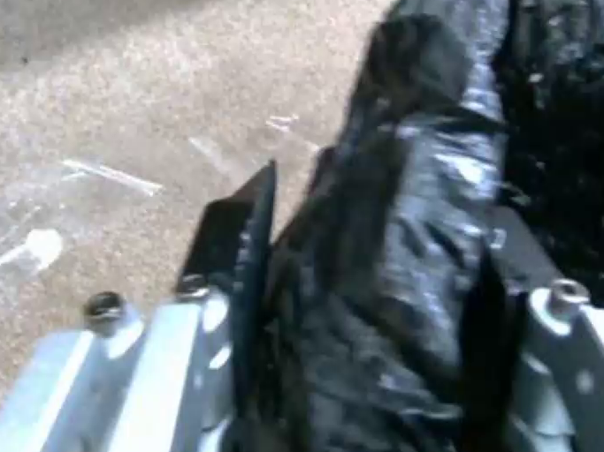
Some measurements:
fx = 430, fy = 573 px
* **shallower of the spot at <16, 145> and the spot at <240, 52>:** The spot at <16, 145>
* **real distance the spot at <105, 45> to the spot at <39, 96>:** 6.5cm
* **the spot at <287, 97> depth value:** 43.7cm
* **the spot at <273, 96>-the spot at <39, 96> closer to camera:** The spot at <39, 96>
